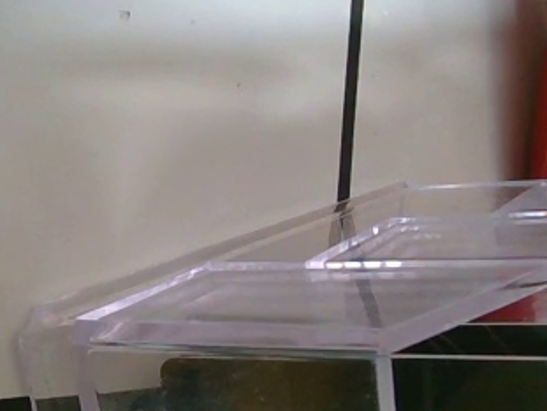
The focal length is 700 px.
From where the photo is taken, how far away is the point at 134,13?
105mm

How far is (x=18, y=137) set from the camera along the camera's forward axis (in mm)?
90

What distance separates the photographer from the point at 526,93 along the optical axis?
0.20 meters

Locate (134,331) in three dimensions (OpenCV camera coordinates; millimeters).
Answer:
(-21, 19, 101)

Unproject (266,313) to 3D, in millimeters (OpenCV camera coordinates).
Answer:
(-1, 15, 98)

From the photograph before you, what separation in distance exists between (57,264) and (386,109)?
3.30 inches

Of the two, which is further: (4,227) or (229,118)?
(229,118)

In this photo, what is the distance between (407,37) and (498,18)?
0.137 ft

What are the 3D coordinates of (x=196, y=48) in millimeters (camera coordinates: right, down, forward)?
(-13, -25, 114)

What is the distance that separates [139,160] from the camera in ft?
0.34

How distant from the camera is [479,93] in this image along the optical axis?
0.600ft

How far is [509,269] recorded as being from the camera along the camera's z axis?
0.10 metres

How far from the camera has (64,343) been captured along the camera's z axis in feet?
0.31

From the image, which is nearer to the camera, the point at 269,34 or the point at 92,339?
the point at 92,339

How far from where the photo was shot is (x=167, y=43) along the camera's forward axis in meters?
0.11

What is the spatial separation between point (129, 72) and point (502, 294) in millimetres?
60

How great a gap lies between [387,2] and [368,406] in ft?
0.32

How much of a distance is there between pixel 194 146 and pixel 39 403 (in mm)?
47

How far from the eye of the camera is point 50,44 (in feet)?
0.31

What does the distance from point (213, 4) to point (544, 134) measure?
113 millimetres
